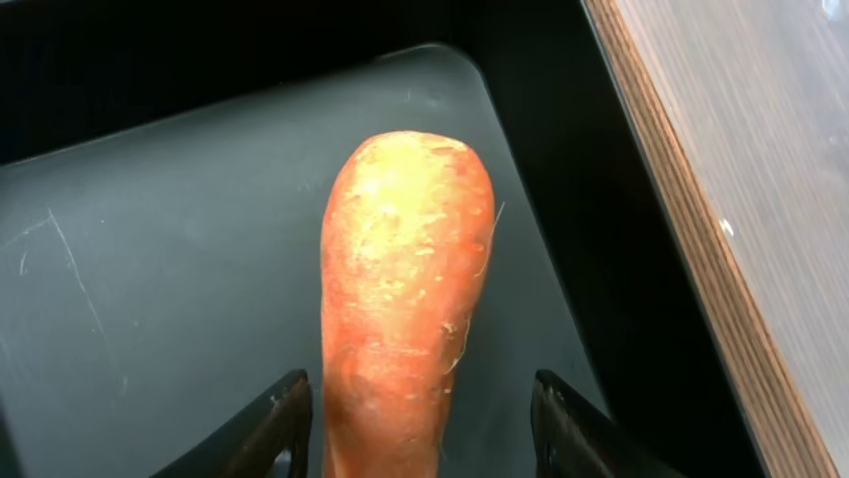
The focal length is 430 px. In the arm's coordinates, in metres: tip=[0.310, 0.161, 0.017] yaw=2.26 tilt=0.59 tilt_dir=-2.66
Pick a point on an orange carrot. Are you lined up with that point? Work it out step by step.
Orange carrot: at (403, 292)
Where the gripper would land: (420, 392)
Offset right in the picture ≈ -0.006 m
Offset up in the picture ≈ 0.021 m
Picture right, in the arm's axes = (cos(yaw), sin(yaw)) = (cos(2.26), sin(2.26)) = (-0.636, 0.772)
Picture up, in the arm's axes = (-sin(yaw), cos(yaw)) = (-0.772, -0.636)
Move = offset right × picture right + offset up × picture up = -0.006 × (-0.636, 0.772) + 0.021 × (-0.772, -0.636) = (-0.012, -0.018) m
Goal = tip + move = (0.310, 0.161) + (-0.012, -0.018) = (0.298, 0.143) m
Length of the move = √((-0.012)² + (-0.018)²) = 0.022 m
Lined up (within 0.02 m)? 0.022 ≥ 0.02, so no
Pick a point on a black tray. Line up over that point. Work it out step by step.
Black tray: at (159, 266)
Where the gripper would land: (420, 392)
Offset right in the picture ≈ -0.068 m
Offset up in the picture ≈ 0.028 m
Picture right, in the arm's axes = (cos(yaw), sin(yaw)) = (cos(2.26), sin(2.26)) = (-0.636, 0.772)
Picture up, in the arm's axes = (-sin(yaw), cos(yaw)) = (-0.772, -0.636)
Move = offset right × picture right + offset up × picture up = -0.068 × (-0.636, 0.772) + 0.028 × (-0.772, -0.636) = (0.022, -0.070) m
Goal = tip + move = (0.310, 0.161) + (0.022, -0.070) = (0.332, 0.091) m
Length of the move = √(0.022² + (-0.070)²) = 0.073 m
Lined up before the move (within 0.02 m)? 0.073 ≥ 0.02, so no
